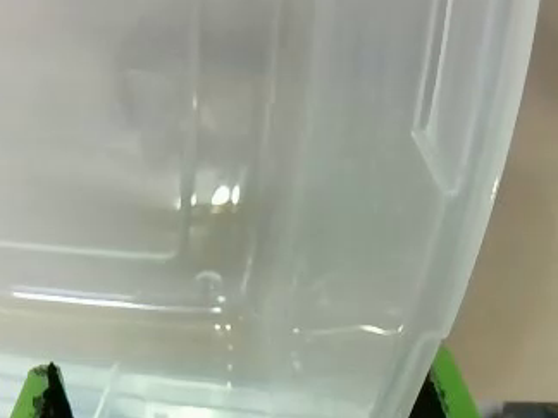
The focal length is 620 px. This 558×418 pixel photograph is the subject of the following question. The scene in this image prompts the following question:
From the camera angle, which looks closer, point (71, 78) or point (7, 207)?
point (71, 78)

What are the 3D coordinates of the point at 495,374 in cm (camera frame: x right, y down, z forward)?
(8.8, 6.6, 23.7)

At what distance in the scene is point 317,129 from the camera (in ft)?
0.578

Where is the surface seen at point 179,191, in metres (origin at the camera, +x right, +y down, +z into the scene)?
(-0.030, -0.005, 0.189)

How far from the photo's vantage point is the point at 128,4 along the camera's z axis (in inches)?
6.18

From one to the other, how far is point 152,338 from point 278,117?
0.292 ft

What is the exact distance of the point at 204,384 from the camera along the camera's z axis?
0.218m

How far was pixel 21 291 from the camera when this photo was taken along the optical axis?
0.204m

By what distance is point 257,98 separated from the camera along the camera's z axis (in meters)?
0.172

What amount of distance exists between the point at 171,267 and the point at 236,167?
0.044 meters

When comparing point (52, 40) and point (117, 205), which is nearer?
point (52, 40)

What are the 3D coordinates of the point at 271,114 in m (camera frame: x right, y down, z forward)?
(-0.002, -0.027, 0.175)

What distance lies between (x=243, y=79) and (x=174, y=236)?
5.8 centimetres

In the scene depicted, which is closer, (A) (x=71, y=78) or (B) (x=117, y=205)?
(A) (x=71, y=78)

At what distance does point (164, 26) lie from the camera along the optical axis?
0.161m

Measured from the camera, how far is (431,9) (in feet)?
0.497

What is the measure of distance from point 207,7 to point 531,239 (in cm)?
12.9

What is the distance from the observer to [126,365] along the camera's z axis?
0.702 ft

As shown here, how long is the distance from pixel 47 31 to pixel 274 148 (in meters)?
0.073

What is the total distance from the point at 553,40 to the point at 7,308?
197 mm

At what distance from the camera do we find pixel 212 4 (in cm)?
15.8
